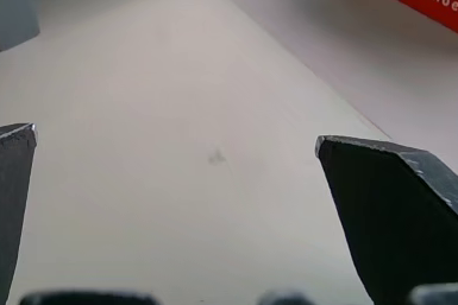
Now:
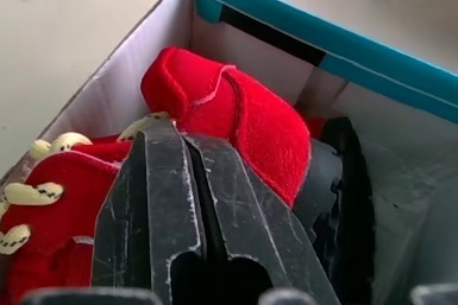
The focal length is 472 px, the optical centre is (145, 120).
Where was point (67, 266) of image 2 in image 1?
out of view
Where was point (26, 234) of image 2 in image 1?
out of view
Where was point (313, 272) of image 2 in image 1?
on the gripper
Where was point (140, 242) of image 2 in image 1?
on the gripper
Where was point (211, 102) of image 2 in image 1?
out of view
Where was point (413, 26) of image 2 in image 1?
out of view
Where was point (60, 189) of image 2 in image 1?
out of view
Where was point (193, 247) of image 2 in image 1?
on the gripper
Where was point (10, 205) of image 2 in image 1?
out of view
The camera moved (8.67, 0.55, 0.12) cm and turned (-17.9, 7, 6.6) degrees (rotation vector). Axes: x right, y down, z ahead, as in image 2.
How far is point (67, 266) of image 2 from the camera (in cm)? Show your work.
Match in image 1: out of view, so can't triangulate
Depth ≈ 13.5 cm
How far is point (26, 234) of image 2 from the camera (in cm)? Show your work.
Match in image 1: out of view, so can't triangulate
Depth ≈ 13.3 cm
